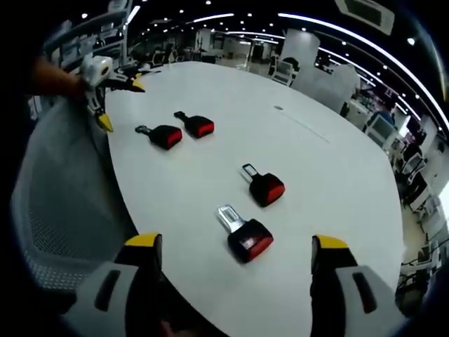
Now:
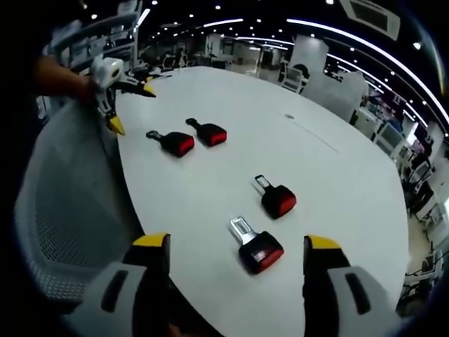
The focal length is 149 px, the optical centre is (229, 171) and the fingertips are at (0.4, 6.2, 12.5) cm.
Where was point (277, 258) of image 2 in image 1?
[266, 246]
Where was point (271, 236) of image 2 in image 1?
[259, 224]
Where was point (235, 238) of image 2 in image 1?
[223, 226]
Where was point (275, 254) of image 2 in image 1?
[264, 241]
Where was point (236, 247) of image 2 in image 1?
[224, 236]
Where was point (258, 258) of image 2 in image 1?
[247, 245]
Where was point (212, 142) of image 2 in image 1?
[200, 133]
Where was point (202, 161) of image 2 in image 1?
[190, 153]
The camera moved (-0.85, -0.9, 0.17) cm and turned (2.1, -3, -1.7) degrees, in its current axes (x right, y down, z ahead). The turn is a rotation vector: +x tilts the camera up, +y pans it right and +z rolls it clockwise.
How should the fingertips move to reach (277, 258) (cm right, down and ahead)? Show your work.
Same point in image 1: (266, 246)
Lens distortion: too large to triangulate
Depth by eye: about 16.9 cm
Right of the camera: about 6.6 cm
Down from the camera: about 11.8 cm
From the fingertips = (right, down, depth) - fingertips = (6.6, 11.8, 16.9) - (0.4, 6.2, 12.5) = (6.2, 5.6, 4.4) cm
Between the fingers? no
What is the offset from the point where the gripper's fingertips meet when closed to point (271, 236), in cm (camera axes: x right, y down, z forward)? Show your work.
Same point in image 1: (259, 224)
Lens distortion: small
Corrected for the turn = (259, 224) rotated by (-2.1, 3, 1.7) degrees = (266, 232)
Disparity in x = 266 - 271 = -5 px, too small to triangulate
Depth by eye: about 18.5 cm
Right of the camera: about 5.8 cm
Down from the camera: about 9.0 cm
From the fingertips = (right, down, depth) - fingertips = (5.8, 9.0, 18.5) - (0.4, 6.2, 12.5) = (5.4, 2.8, 6.0) cm
Between the fingers? no
